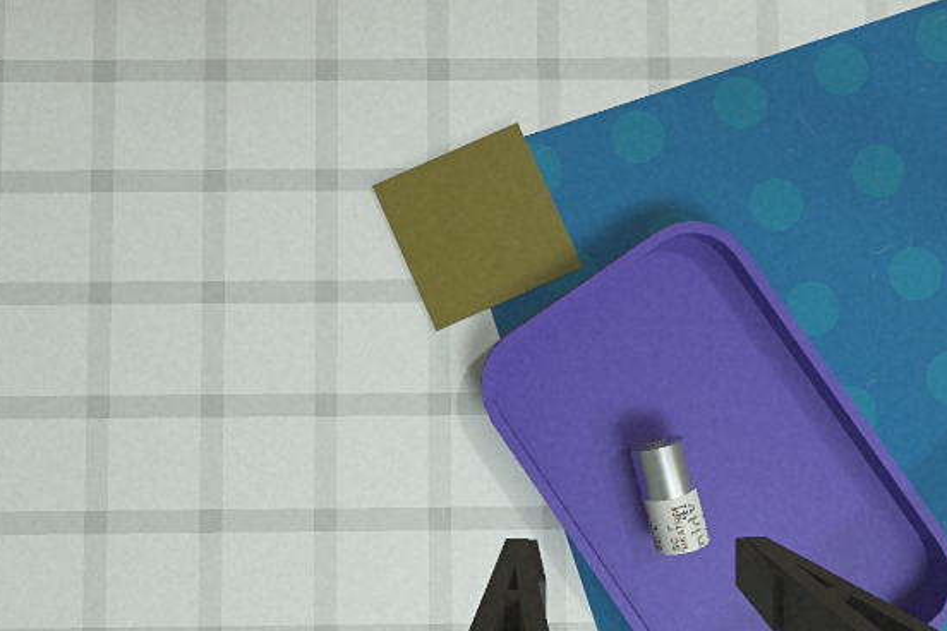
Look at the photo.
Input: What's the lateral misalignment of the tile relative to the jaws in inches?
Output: 1.1 inches left.
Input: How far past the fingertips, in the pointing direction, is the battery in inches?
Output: 8.6 inches.
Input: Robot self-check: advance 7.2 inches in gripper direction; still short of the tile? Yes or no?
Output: Yes.
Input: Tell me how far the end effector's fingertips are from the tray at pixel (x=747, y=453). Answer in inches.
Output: 10.6 inches.
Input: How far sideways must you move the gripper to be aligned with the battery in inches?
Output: 2.4 inches right.
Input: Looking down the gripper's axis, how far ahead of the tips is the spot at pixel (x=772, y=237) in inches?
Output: 10.0 inches.
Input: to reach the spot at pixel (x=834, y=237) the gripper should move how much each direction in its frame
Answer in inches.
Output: 6.1 inches right; 2.7 inches up; 10.0 inches forward.
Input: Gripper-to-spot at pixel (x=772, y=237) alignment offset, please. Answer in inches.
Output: 4.8 inches right; 2.7 inches up.
